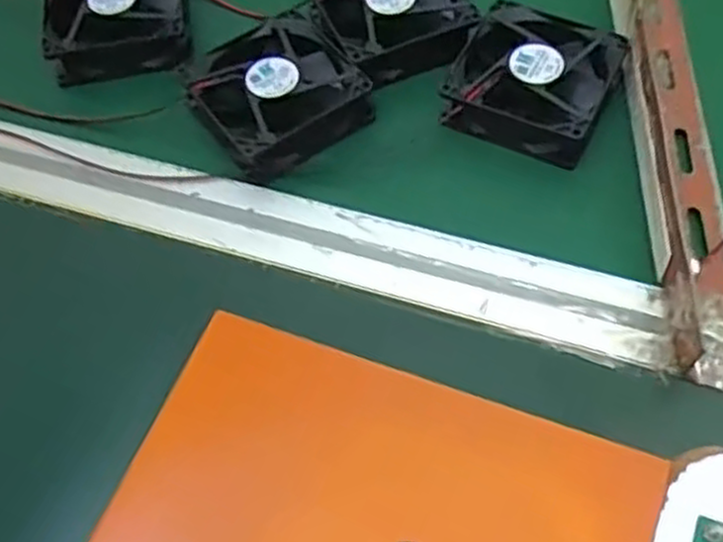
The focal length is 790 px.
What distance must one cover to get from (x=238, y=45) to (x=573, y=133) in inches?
7.79

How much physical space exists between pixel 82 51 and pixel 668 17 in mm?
337

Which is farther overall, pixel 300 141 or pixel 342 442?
pixel 300 141

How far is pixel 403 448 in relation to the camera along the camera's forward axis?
0.31 meters

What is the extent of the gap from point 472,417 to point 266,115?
0.19 meters

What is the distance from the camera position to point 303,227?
39.8 centimetres

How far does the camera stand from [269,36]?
445mm

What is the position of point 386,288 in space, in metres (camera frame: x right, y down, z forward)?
(0.012, 0.009, 0.378)

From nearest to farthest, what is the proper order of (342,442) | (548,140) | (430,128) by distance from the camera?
(342,442)
(548,140)
(430,128)

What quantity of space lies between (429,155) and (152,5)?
0.605ft

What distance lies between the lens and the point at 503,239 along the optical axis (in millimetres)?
469

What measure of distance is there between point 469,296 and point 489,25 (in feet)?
0.54

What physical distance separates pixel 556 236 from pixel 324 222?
0.15 metres

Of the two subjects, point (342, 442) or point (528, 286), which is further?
point (528, 286)

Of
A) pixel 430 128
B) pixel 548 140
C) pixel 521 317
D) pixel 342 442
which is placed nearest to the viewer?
pixel 342 442

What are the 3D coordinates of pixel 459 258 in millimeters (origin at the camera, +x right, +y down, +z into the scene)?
(48, -6, 383)

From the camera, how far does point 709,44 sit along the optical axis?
0.51 metres

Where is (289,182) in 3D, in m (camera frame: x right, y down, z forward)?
(-0.039, -0.048, 0.435)

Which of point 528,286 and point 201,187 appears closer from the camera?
point 528,286

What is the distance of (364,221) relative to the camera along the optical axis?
39.8 cm

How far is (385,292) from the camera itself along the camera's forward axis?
0.38 metres

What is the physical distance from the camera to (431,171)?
1.492 ft

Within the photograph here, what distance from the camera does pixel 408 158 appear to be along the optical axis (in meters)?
0.45
